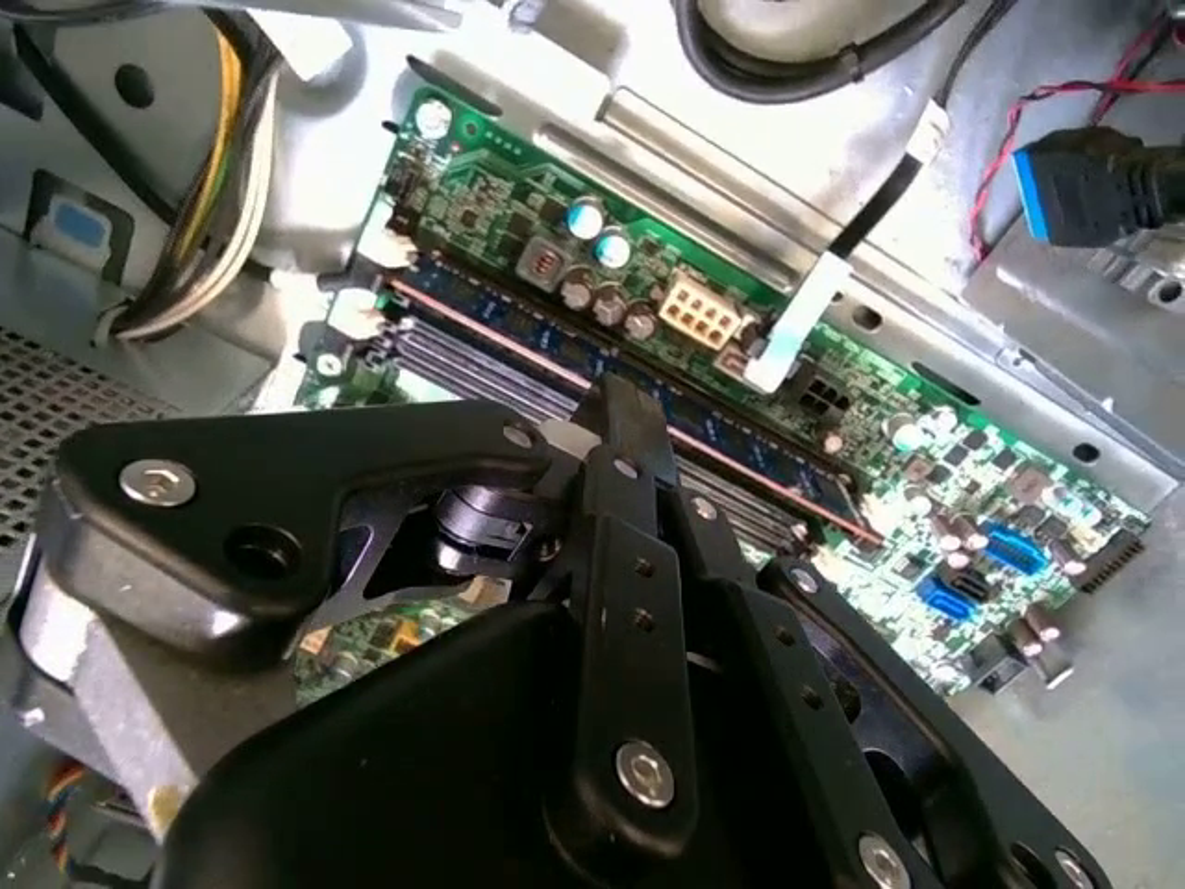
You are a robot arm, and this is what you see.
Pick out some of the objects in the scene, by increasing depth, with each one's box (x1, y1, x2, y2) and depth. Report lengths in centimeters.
- red wire: [968, 80, 1185, 261]; 13.9 cm
- black connector with blue end: [1013, 128, 1185, 248]; 14.3 cm
- black cable: [672, 0, 967, 104]; 17.6 cm
- black cable: [13, 24, 178, 226]; 18.0 cm
- green circuit board: [374, 89, 1148, 693]; 18.6 cm
- green circuit board: [296, 359, 413, 409]; 20.8 cm
- black connector with blue end: [983, 522, 1050, 576]; 22.3 cm
- black connector with blue end: [917, 574, 978, 622]; 23.0 cm
- green circuit board: [294, 598, 481, 706]; 26.0 cm

